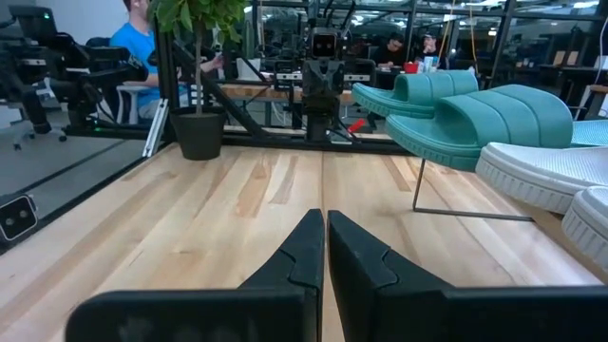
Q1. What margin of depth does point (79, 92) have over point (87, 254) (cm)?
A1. 40.1 centimeters

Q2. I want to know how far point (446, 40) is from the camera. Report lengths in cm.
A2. 440.9 centimeters

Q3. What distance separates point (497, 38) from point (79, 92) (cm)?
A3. 506.0 centimeters

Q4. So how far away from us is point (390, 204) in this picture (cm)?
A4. 52.1 centimeters

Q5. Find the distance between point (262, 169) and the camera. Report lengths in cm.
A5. 63.9 centimeters

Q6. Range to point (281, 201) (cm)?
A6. 51.4 centimeters

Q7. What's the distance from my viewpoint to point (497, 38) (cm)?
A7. 427.2 centimeters

